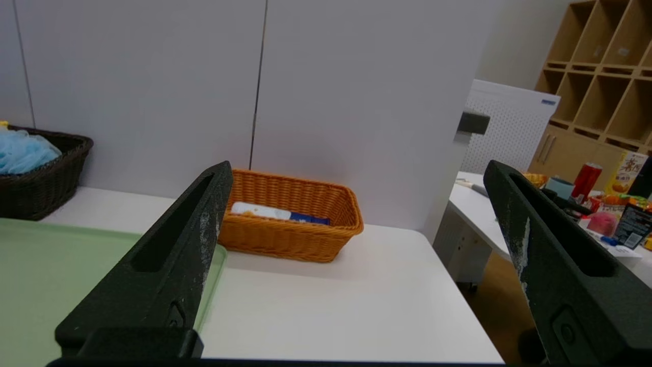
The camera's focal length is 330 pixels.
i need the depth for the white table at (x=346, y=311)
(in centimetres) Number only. 47.7
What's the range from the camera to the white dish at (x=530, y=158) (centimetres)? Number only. not in frame
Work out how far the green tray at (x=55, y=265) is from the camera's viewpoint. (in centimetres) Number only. 45.1
